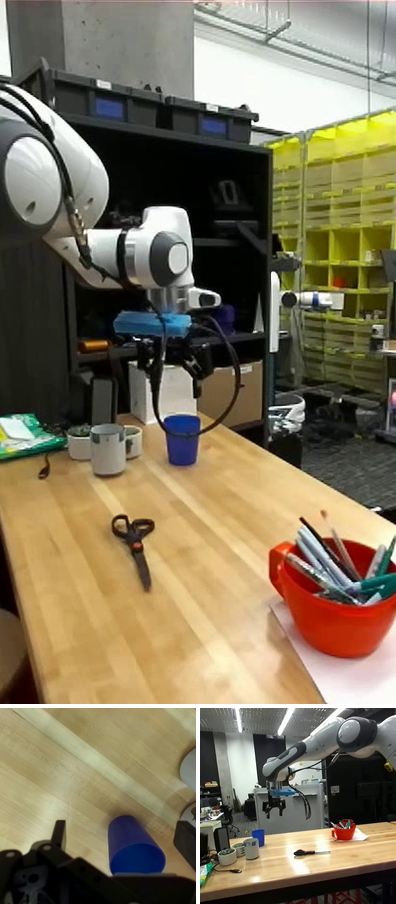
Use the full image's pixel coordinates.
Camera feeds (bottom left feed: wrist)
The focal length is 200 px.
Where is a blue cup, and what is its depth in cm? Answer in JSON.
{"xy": [126, 831], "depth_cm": 30.9}
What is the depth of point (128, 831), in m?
0.309
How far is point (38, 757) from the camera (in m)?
0.318
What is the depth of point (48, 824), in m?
0.371
